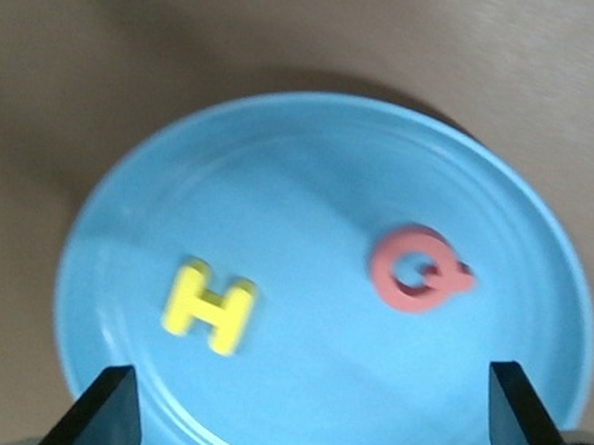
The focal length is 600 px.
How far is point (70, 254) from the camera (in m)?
0.212
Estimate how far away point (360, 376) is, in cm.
24.3
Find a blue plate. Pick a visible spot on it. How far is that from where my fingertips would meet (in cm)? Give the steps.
Where the fingertips would meet: pixel (315, 371), depth ≈ 16.4 cm
Blue plate: pixel (322, 431), depth ≈ 25.1 cm
Ahead = object depth − fingertip depth = 25.1 − 16.4 = 8.7 cm
Right of the fingertips ≈ -0.3 cm
Down from the fingertips ≈ 5.8 cm
Distance = √(ahead² + right² + down²) = √(8.7² + (-0.3)² + 5.8²) = 10.5 cm
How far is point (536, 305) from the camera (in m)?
0.225
